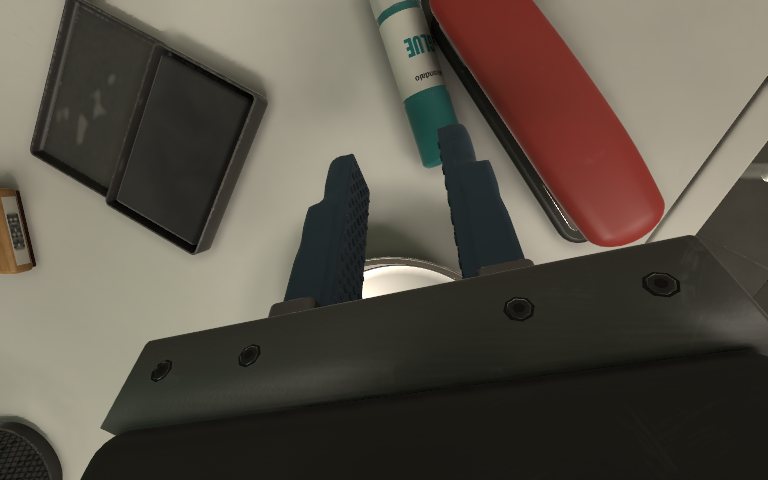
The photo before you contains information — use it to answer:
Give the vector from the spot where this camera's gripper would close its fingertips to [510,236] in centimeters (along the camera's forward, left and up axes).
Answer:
(-6.1, -2.3, -3.0)

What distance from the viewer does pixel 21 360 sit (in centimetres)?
31.0

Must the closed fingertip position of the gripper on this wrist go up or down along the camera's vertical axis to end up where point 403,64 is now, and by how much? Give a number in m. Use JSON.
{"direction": "up", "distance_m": 0.058}

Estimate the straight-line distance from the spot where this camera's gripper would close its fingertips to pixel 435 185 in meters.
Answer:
0.07

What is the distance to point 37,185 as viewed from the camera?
27.5cm

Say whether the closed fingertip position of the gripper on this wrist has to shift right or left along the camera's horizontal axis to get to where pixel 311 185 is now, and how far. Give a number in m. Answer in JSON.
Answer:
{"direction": "left", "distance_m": 0.052}

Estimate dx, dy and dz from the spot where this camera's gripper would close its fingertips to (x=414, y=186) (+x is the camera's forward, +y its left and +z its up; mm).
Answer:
(73, -11, 1)

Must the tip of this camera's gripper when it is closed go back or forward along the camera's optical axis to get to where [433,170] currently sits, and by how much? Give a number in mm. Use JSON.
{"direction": "forward", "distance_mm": 70}

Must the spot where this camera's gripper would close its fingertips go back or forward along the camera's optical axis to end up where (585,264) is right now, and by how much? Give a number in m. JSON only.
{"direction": "back", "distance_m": 0.088}

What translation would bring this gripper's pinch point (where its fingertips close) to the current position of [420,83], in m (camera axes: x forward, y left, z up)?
(0.039, -0.012, 0.048)

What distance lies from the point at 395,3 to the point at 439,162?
3.15 inches

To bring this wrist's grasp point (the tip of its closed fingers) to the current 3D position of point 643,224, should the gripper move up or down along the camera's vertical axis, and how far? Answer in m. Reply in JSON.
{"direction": "down", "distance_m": 0.025}

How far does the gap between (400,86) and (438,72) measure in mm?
20

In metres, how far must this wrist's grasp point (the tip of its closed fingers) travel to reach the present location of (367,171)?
0.08

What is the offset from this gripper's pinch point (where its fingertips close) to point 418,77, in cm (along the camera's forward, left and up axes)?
(3.9, -1.0, 5.0)

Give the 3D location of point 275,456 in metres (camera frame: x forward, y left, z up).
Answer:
(0.056, 0.016, -0.032)

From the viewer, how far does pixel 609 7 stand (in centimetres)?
19.0

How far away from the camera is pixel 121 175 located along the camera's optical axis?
24.8 cm

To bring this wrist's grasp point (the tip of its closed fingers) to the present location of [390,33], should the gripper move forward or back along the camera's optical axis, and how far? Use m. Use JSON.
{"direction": "forward", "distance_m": 0.039}

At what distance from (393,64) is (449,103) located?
3.6 cm
